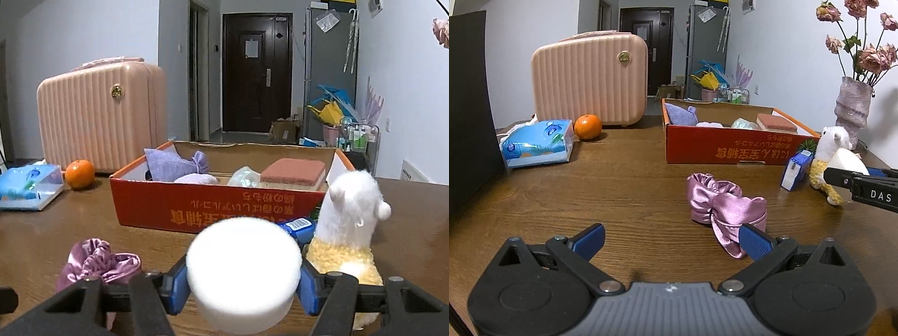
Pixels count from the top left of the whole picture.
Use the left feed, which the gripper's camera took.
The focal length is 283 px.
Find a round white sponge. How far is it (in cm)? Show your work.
Position in the image: (243, 262)
Opposite edges: (188, 280), (300, 271)
Size in the image = √((300 - 188)² + (280 - 271)²) = 112 px
Actual size ≈ 4.6 cm
Distance = focal length · actual size / size in the image = 283 · 4.6 / 112 = 11.6 cm
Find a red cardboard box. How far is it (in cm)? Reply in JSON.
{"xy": [212, 205], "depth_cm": 33.2}
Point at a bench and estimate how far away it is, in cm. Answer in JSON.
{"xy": [432, 262], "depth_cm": 28.6}
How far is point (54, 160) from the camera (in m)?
0.558
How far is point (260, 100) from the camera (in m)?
4.643
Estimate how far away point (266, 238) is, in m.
0.120
